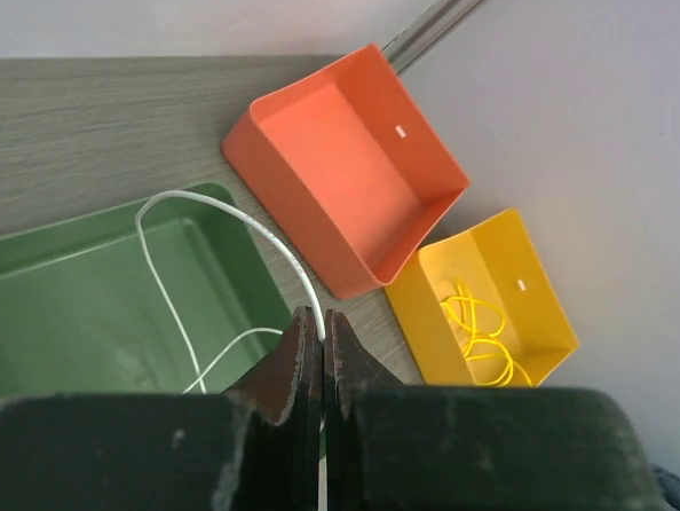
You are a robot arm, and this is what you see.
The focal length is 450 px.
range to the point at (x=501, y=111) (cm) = 52.6
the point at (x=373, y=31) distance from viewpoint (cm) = 51.7
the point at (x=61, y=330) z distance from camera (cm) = 26.9
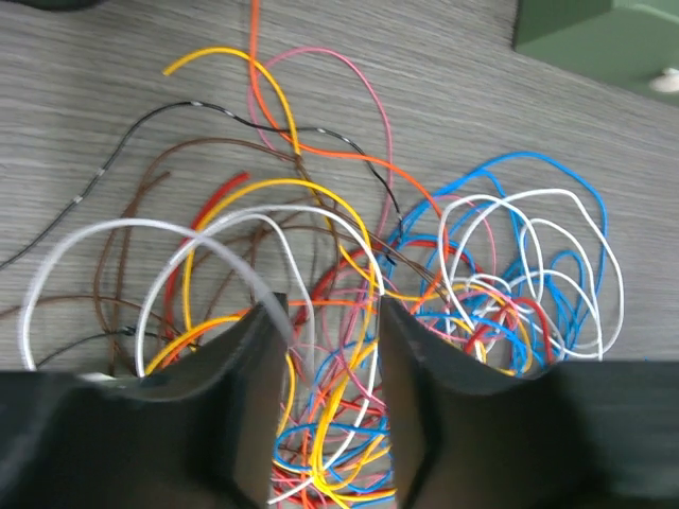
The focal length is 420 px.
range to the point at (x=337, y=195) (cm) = 18.9
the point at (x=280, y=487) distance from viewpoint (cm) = 21.6
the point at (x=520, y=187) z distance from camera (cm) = 25.1
